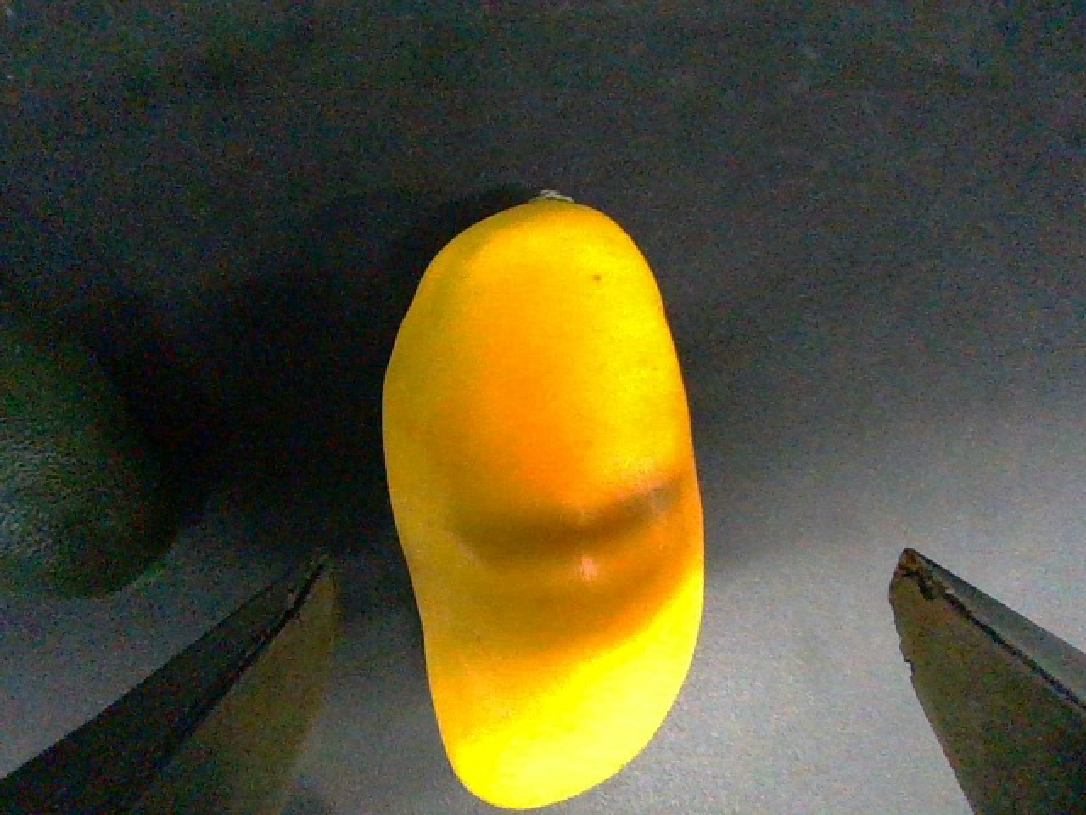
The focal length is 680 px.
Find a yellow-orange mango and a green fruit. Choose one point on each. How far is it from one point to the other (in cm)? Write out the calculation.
Yellow-orange mango: pixel (543, 511), depth ≈ 11.0 cm
Green fruit: pixel (60, 460), depth ≈ 12.0 cm
Gap across the image ≈ 8.7 cm
Depth gap = 12.0 - 11.0 = 1.0 cm
Straight-line distance = sqrt(gap across the image^2 + depth gap^2) = sqrt(8.7^2 + 1.0^2) = 8.8 cm
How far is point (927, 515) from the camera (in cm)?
17.0
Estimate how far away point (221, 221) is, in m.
0.158
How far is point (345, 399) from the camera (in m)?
0.159
